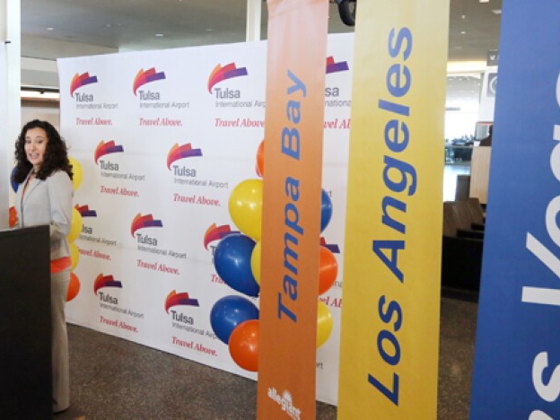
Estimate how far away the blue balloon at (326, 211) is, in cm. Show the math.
Opposite edges: (324, 189), (323, 231)
Real size ~ 21.5 cm
Size in the image = sqrt((324 - 323)**2 + (231 - 189)**2) = 42 px
Focal length ~ 610 px
Distance = focal length * real size / size in the image = 610 * 21.5 / 42 = 312.3 cm
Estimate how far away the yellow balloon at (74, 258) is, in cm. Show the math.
Opposite edges: (72, 242), (74, 270)
Real size ~ 20.7 cm
Size in the image = sqrt((74 - 72)**2 + (270 - 242)**2) = 28 px
Distance = focal length * real size / size in the image = 610 * 20.7 / 28 = 451.0 cm
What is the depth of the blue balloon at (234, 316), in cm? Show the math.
Opposite edges: (213, 332), (251, 301)
Real size ~ 27.4 cm
Size in the image = sqrt((251 - 213)**2 + (332 - 301)**2) = 49 px
Distance = focal length * real size / size in the image = 610 * 27.4 / 49 = 341.1 cm
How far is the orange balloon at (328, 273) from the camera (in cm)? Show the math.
Opposite edges: (322, 246), (321, 295)
Real size ~ 25.6 cm
Size in the image = sqrt((322 - 321)**2 + (295 - 246)**2) = 49 px
Distance = focal length * real size / size in the image = 610 * 25.6 / 49 = 318.7 cm
